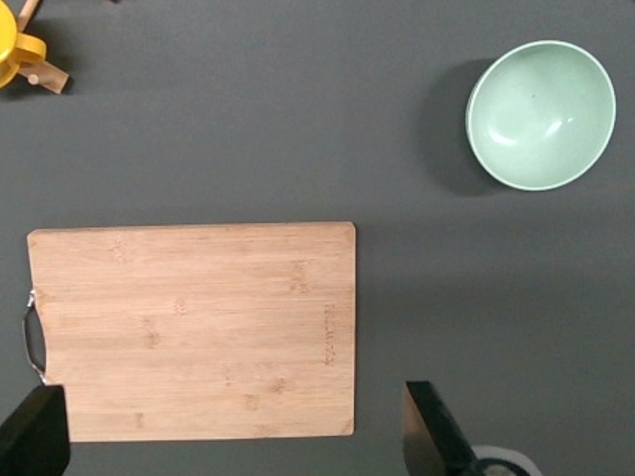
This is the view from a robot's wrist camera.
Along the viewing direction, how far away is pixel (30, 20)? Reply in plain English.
The depth of pixel (30, 20) is 20.4 in.
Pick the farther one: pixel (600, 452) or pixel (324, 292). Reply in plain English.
Depth comparison of pixel (600, 452) and pixel (324, 292): the farther is pixel (600, 452).
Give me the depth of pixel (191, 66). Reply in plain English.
The distance between the lens and pixel (191, 66) is 21.4 in.
